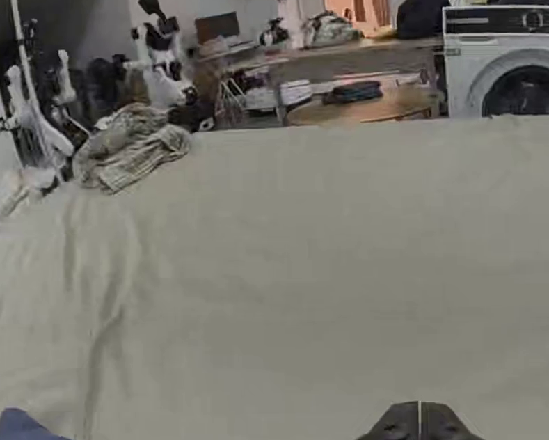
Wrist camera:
<question>Which would the camera see as farther away: point 547,21 or point 511,350?
A) point 511,350 B) point 547,21</question>
<answer>B</answer>
<question>Distance of point 225,415 from the lens?
A) 6.5 cm B) 30.1 cm C) 10.9 cm D) 18.1 cm</question>
<answer>B</answer>
<question>Of point 308,283 and point 537,79, which one is farther from the camera?
A) point 308,283 B) point 537,79</question>
<answer>B</answer>
<question>What's the camera depth reading for point 480,358?
A) 26.7 cm B) 55.3 cm</question>
<answer>A</answer>
<question>I'd like the distance from the camera to point 329,410.
A) 16.1 cm B) 27.6 cm C) 9.4 cm</question>
<answer>B</answer>
